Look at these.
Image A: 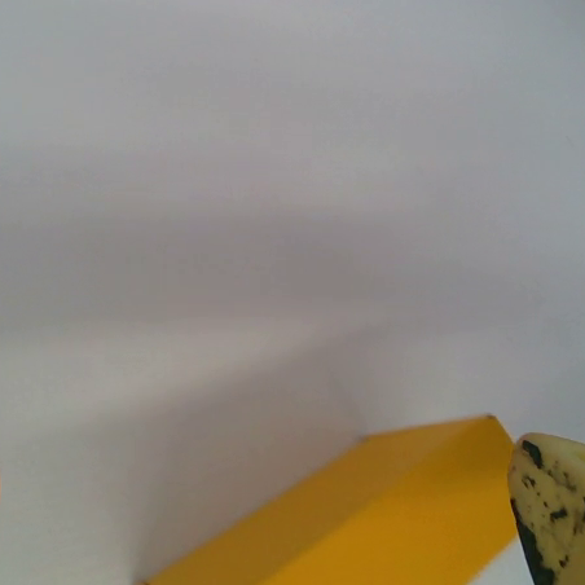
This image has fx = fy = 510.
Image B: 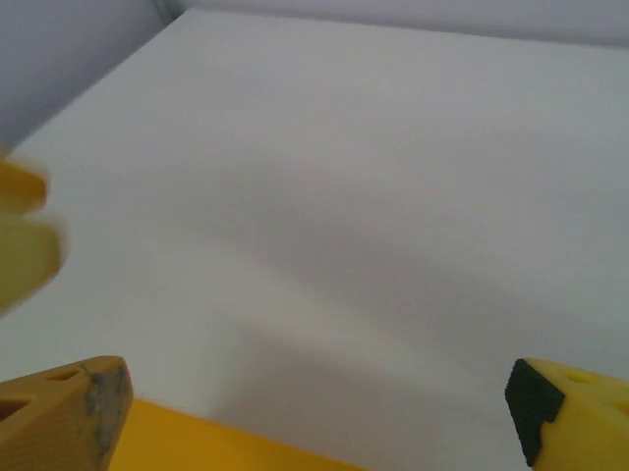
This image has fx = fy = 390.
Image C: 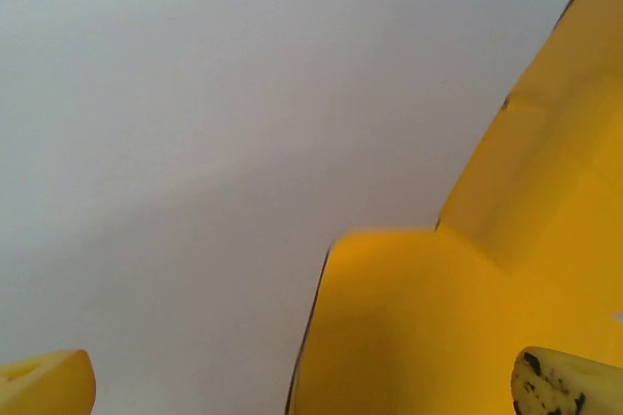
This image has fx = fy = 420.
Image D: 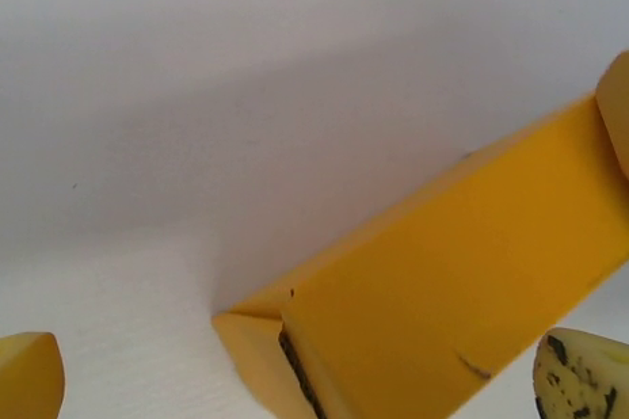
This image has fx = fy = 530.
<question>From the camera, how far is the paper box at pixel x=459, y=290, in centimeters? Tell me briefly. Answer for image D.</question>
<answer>About 11.9 cm.</answer>
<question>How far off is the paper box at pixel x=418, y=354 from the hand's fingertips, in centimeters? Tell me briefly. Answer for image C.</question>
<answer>About 13.3 cm from the paper box at pixel x=418, y=354.</answer>
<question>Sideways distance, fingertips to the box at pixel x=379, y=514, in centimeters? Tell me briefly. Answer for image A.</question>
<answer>Roughly 5.0 cm to the right.</answer>
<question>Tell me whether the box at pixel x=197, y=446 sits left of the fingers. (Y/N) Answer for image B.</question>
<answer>Y.</answer>
